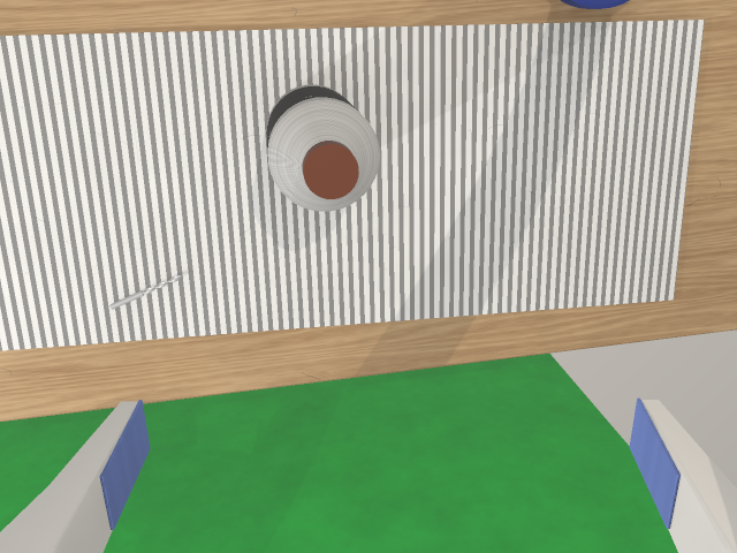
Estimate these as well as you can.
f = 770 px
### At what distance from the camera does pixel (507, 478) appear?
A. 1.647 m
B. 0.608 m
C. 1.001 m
C. 1.001 m

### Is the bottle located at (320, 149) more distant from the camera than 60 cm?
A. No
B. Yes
A. No

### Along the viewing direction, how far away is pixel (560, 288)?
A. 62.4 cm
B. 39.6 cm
A. 62.4 cm

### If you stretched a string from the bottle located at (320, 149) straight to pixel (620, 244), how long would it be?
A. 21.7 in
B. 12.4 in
B. 12.4 in

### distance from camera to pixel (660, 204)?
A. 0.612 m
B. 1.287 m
A. 0.612 m

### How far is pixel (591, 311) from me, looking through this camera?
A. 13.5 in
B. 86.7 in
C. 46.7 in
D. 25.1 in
D. 25.1 in

